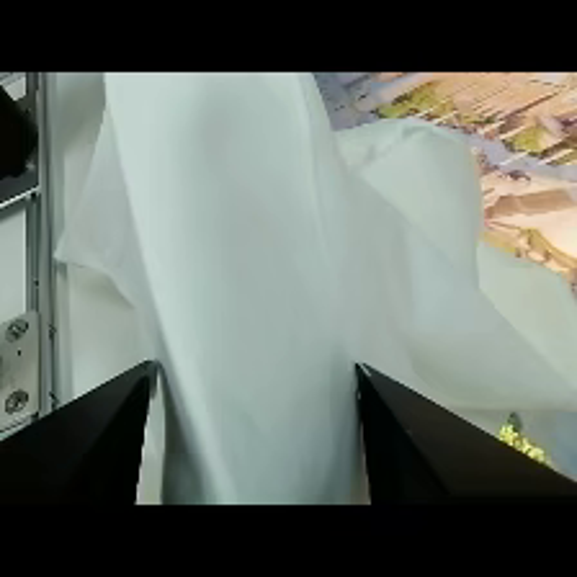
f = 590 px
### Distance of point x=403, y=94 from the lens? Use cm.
50.6 cm

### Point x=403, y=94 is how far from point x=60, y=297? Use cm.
35.0 cm

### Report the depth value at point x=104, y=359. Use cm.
47.5 cm

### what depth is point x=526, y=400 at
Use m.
0.343 m

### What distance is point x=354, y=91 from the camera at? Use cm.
53.1 cm

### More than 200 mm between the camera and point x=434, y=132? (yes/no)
Yes

